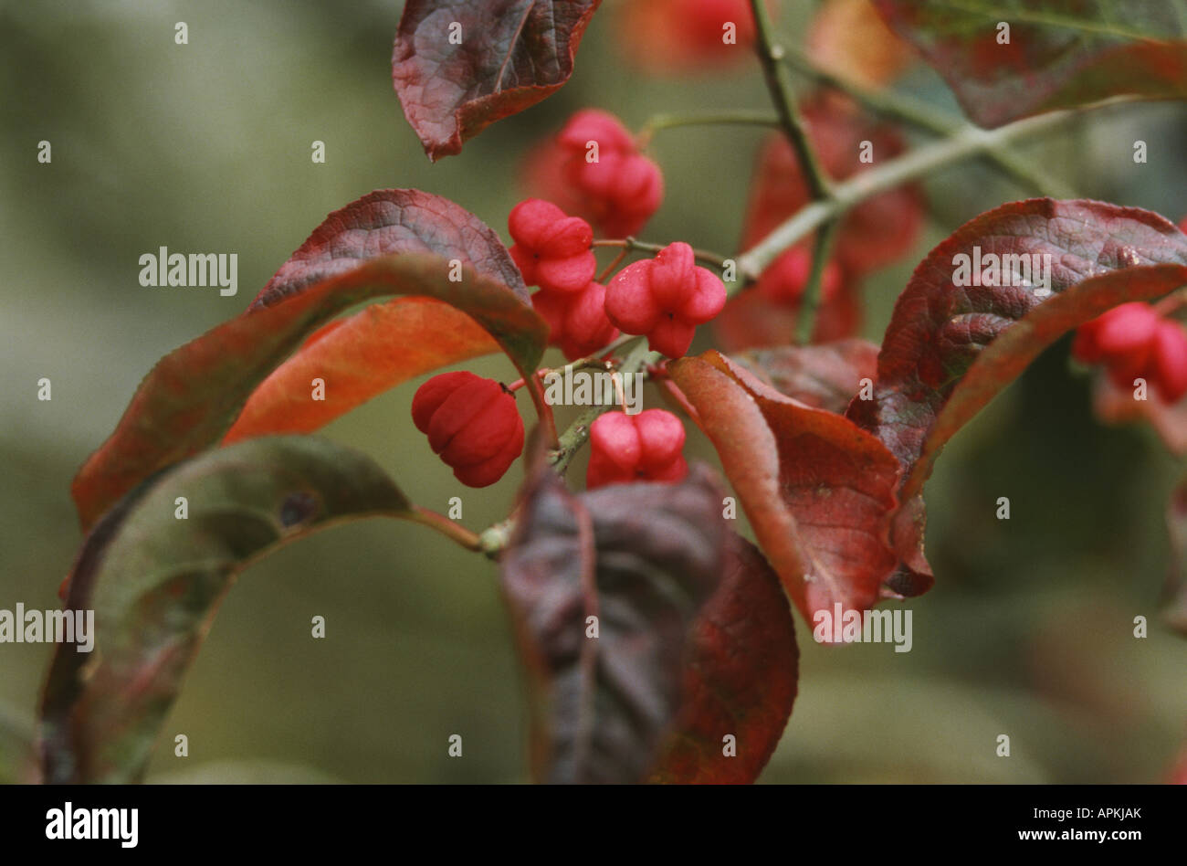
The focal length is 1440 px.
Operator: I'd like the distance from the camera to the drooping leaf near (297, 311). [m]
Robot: 0.139
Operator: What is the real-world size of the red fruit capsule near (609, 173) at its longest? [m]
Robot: 0.018
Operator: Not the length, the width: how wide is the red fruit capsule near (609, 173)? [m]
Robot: 0.011
